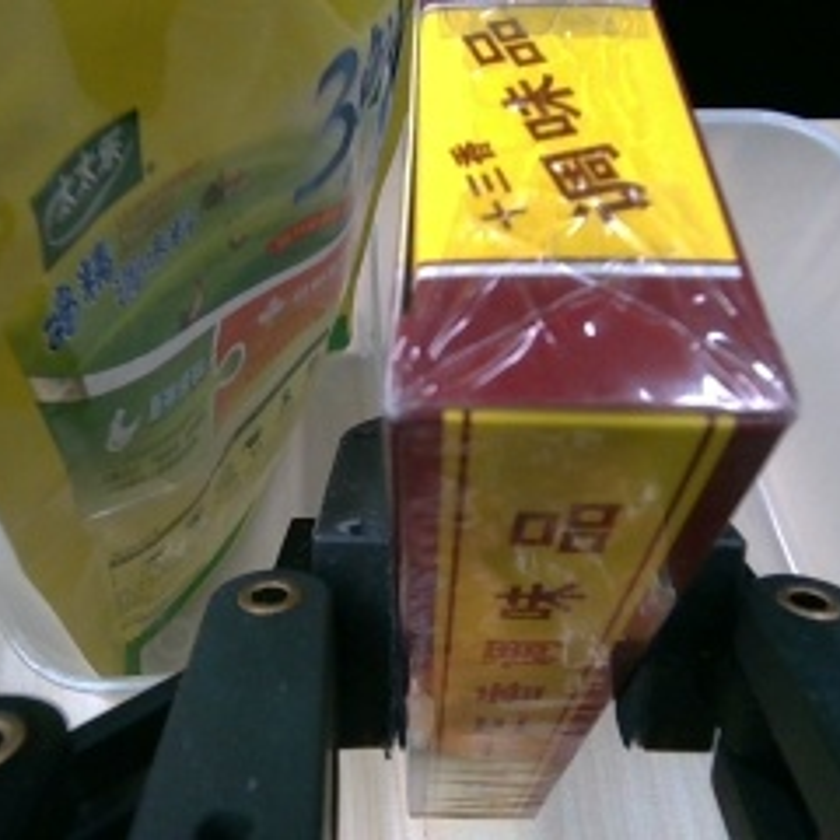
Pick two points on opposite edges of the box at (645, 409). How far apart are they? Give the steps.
Physical span ≈ 2.4 cm
Endpoints: (386, 409), (792, 409)
Apparent span = 792 − 386 = 406 px
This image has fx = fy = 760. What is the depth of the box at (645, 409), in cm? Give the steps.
Depth = focal length × physical span ÷ apparent span = 760 × 2.4 ÷ 406 = 4.5 cm
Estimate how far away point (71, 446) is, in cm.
10.0
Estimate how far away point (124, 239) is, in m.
0.089
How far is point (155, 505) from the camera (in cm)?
13.9
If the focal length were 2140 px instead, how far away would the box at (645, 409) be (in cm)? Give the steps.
Depth = focal length × physical span ÷ apparent span = 2140 × 2.4 ÷ 406 = 12.7 cm
